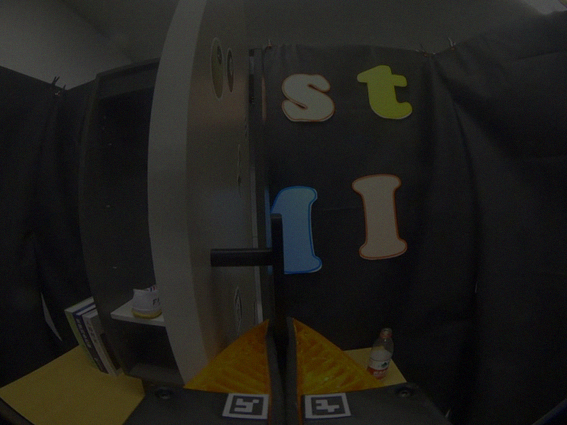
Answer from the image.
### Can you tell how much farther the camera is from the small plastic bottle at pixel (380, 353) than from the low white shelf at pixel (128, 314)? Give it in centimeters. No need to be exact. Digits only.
10

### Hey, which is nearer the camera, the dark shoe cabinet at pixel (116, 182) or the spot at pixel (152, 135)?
spot at pixel (152, 135)

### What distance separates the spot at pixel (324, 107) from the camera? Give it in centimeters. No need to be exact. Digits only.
87

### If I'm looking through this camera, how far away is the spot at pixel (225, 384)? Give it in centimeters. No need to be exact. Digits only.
7

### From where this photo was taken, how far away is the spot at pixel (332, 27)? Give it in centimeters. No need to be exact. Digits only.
164

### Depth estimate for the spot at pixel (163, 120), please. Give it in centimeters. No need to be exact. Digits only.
8

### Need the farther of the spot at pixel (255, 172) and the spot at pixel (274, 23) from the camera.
spot at pixel (274, 23)

